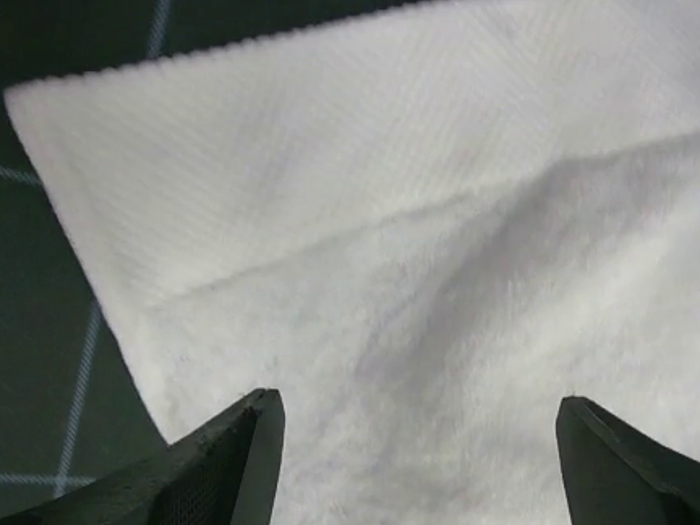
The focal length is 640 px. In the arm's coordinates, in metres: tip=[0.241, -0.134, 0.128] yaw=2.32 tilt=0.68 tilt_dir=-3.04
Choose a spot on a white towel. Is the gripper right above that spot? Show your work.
White towel: pixel (449, 216)
Going straight down, the gripper lands at: (290, 288)
Offset right in the picture: about 0.064 m
Offset up in the picture: about 0.024 m
Picture right, in the arm's axes = (cos(yaw), sin(yaw)) = (cos(2.32), sin(2.32)) = (-0.681, 0.732)
Picture up, in the arm's axes = (-sin(yaw), cos(yaw)) = (-0.732, -0.681)
Move = offset right * picture right + offset up * picture up = 0.064 * (-0.681, 0.732) + 0.024 * (-0.732, -0.681) = (-0.061, 0.031) m
Goal = tip + move = (0.241, -0.134) + (-0.061, 0.031) = (0.180, -0.103) m
Length of the move = sqrt((-0.061)^2 + 0.031^2) = 0.068 m
Lined up (within 0.02 m)? 0.068 >= 0.02, so no
